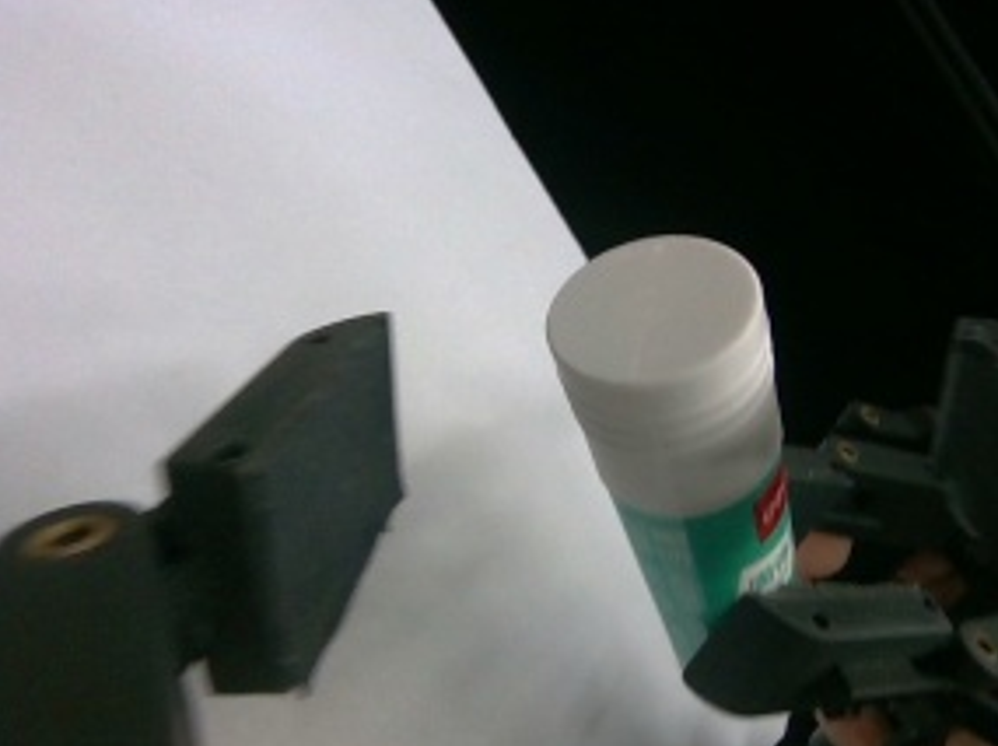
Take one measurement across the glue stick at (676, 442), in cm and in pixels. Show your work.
Physical size ≈ 2.3 cm
Opposite edges: (600, 475), (774, 402)
Size in the image = sqrt((774 - 600)^2 + (475 - 402)^2) = 189 px
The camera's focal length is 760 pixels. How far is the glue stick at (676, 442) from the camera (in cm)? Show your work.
Distance = focal length * physical size / size in the image = 760 * 2.3 / 189 = 9.2 cm
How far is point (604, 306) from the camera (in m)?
0.09
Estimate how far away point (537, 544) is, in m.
0.30
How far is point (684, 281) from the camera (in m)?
0.09
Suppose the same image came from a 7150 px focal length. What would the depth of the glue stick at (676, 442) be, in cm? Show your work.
Distance = focal length * physical size / size in the image = 7150 * 2.3 / 189 = 87.0 cm
